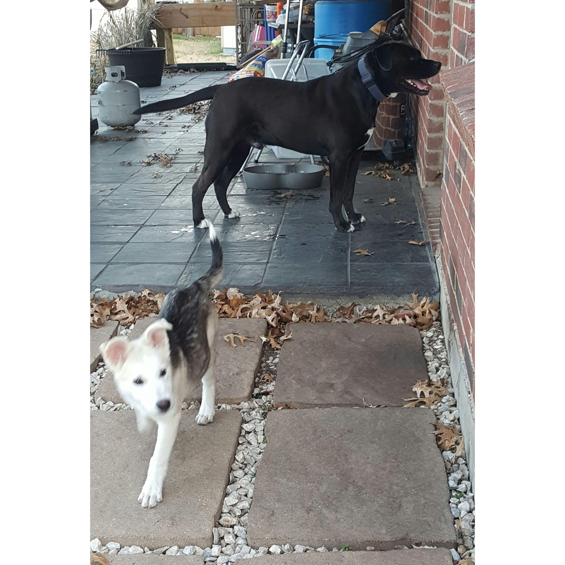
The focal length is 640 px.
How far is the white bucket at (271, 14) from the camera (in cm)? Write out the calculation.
Edges: (270, 4), (270, 21)
Actual size ≈ 30.5 cm
Apparent size = 21 - 4 = 17 px
Distance = focal length × actual size / apparent size = 640 × 30.5 / 17 = 1148.2 cm
